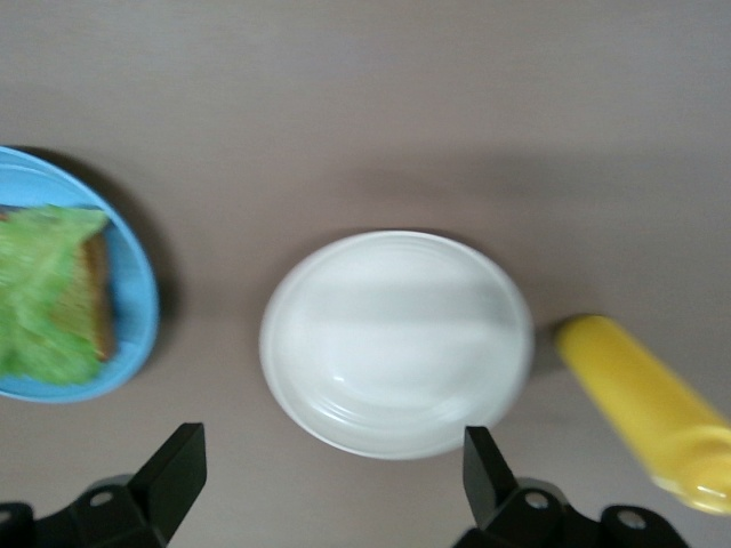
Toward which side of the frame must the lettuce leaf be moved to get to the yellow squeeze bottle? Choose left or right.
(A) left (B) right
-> (B)
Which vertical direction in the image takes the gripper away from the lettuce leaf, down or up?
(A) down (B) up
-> (A)
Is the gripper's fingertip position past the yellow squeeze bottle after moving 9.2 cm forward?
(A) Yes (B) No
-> (A)
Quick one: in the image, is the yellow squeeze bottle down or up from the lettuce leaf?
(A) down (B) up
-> (A)
